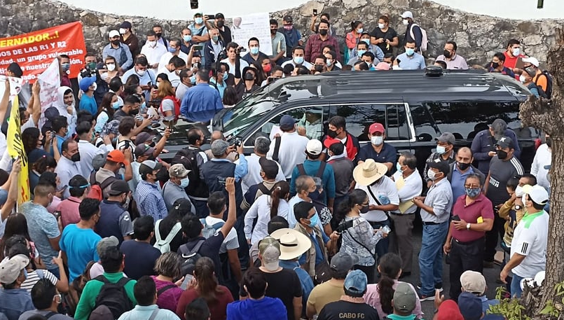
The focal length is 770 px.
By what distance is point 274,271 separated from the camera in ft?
20.5

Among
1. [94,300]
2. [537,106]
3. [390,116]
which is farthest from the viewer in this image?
[390,116]

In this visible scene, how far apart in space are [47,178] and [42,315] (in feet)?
7.06

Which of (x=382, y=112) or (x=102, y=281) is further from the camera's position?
(x=382, y=112)

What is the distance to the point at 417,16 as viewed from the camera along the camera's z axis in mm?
16707

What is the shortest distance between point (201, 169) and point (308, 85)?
9.60ft

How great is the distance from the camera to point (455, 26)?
16.6m

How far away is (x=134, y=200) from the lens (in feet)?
28.0

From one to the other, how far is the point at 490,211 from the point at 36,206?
441 centimetres

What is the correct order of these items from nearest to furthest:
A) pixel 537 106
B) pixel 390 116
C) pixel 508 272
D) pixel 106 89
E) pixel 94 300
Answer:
pixel 537 106
pixel 94 300
pixel 508 272
pixel 390 116
pixel 106 89

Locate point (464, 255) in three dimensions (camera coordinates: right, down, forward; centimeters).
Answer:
(186, 97, 789)

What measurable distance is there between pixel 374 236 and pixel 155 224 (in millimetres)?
2122

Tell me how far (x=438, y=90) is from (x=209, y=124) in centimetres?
321

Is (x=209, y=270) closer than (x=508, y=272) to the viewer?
Yes

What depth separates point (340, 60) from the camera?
627 inches

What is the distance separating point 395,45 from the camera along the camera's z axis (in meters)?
15.7

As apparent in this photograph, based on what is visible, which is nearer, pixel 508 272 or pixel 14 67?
pixel 508 272

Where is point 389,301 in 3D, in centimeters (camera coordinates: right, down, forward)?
(85, 112, 612)

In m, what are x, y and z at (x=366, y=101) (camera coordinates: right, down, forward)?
(1.09, -0.76, 9.92)

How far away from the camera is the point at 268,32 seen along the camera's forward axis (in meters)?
15.6

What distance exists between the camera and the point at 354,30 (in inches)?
630

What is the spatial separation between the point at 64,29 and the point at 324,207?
8201mm

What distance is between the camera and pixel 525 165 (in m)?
9.92
